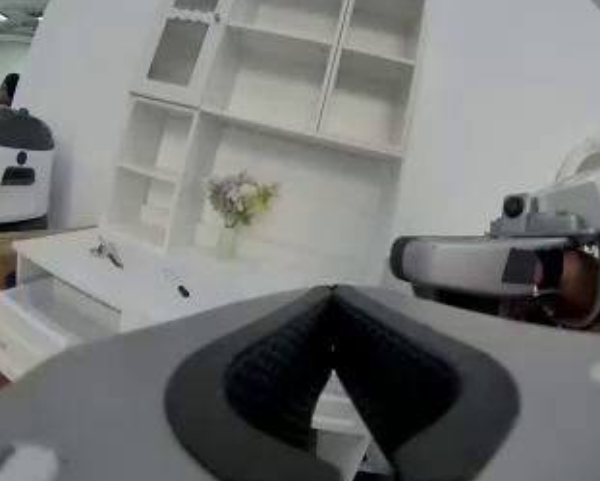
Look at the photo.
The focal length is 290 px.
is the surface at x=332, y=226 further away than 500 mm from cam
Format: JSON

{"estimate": true}

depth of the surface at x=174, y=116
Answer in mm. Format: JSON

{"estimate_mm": 1146}

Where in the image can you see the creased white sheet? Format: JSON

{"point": null}

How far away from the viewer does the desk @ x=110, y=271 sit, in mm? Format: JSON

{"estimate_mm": 759}

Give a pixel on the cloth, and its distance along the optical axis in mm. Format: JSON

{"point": null, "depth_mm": null}

